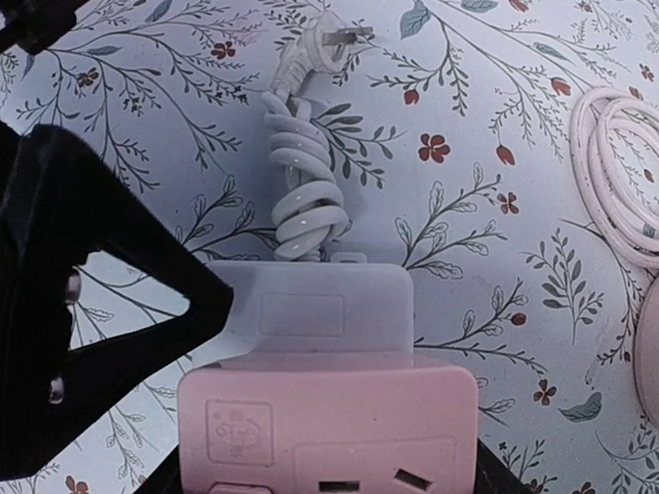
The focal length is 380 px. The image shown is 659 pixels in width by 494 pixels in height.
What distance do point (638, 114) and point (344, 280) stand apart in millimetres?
235

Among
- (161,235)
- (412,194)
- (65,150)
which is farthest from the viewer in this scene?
(412,194)

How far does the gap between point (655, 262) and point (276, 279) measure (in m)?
0.20

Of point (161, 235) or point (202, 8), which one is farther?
point (202, 8)

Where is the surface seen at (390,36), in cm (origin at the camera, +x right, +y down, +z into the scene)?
(3.5, -12.1, 19.4)

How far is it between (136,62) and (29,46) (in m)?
0.14

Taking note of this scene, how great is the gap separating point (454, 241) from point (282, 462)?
13.0 cm

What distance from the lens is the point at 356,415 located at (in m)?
0.06

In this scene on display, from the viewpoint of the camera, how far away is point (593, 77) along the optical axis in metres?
0.19

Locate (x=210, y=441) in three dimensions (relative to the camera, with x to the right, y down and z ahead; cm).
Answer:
(-2.2, 3.7, 6.3)

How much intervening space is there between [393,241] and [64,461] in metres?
0.20

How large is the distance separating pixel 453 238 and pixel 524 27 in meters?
0.16

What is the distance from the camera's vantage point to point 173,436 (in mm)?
143

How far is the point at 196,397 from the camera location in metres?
0.06

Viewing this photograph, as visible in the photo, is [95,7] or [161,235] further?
[95,7]

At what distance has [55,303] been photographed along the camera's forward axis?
52 millimetres

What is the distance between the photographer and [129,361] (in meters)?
0.08

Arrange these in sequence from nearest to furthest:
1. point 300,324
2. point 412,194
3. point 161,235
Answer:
point 161,235 < point 300,324 < point 412,194

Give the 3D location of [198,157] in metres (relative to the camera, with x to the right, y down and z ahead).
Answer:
(-0.063, -0.044, 0.174)

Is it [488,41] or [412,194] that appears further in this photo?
[488,41]

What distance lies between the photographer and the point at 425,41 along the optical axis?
193 mm

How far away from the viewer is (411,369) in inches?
2.59

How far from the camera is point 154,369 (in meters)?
0.09
